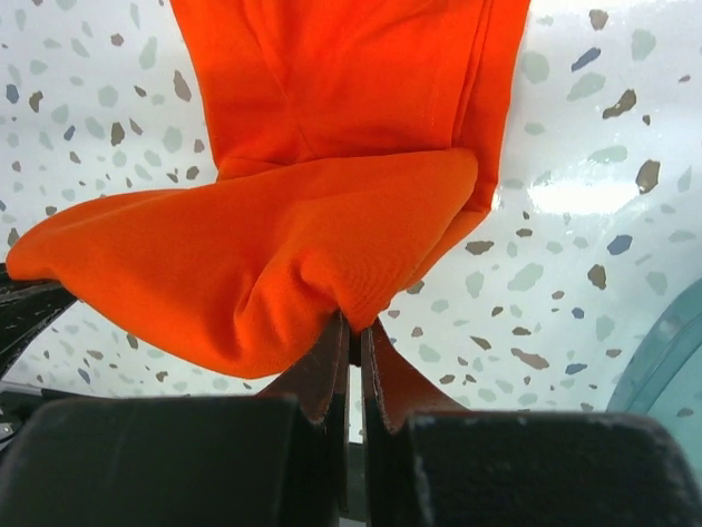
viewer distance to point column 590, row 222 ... 0.281 metres
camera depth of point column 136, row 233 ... 0.162 metres
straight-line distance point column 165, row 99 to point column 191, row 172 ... 0.054 metres
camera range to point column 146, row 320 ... 0.153 metres
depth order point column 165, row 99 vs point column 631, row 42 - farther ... point column 165, row 99
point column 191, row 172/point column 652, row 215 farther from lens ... point column 191, row 172
